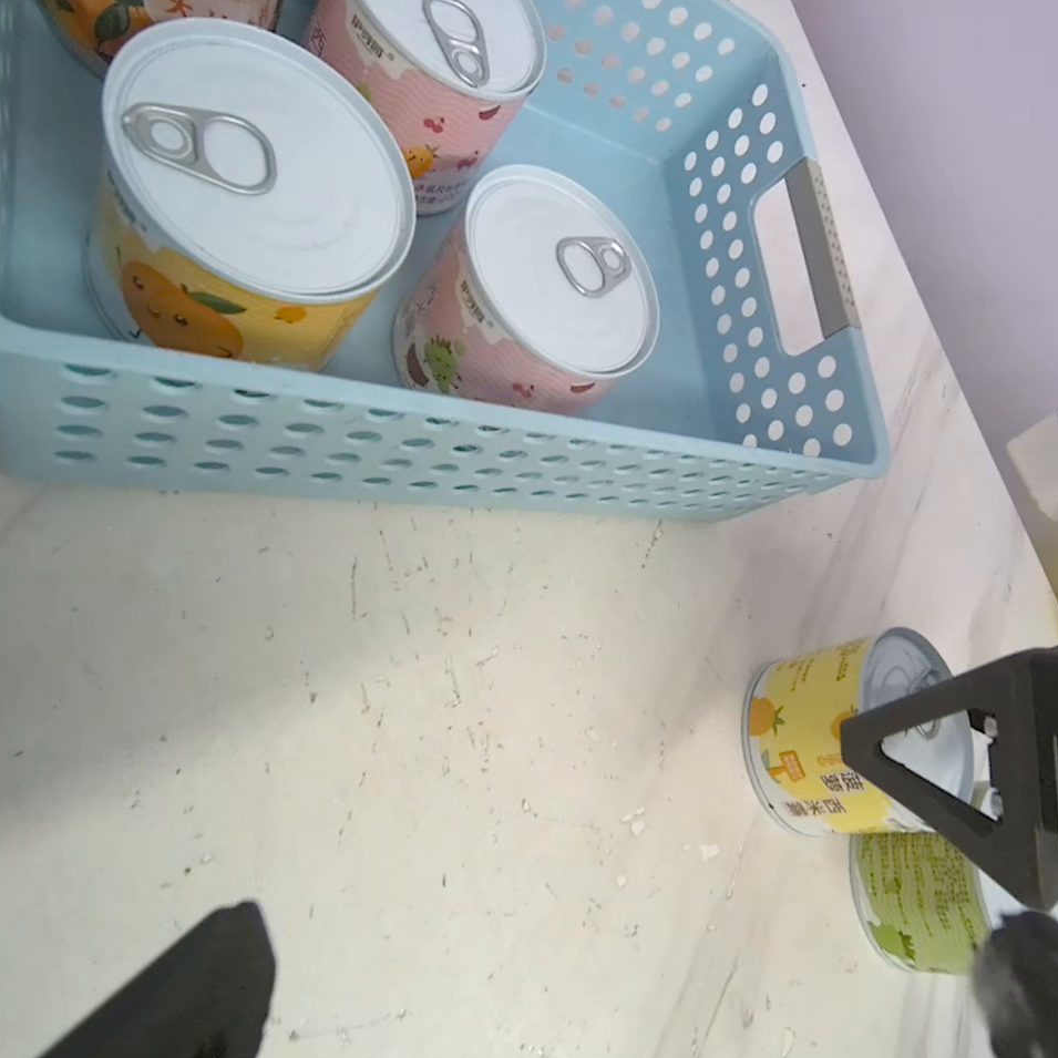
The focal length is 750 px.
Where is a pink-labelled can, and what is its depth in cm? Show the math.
Location: (525, 325)
Opposite edges: (441, 254), (634, 369)
Size in the image = sqrt((634 - 441)^2 + (369 - 254)^2) = 225 px
Physical size ≈ 7.0 cm
Distance = focal length * physical size / size in the image = 750 * 7.0 / 225 = 23.3 cm
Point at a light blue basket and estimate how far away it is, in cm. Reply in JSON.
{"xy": [622, 6], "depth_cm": 32.0}
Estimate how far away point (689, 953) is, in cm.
27.5
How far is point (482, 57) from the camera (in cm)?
25.7
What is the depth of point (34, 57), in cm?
22.6
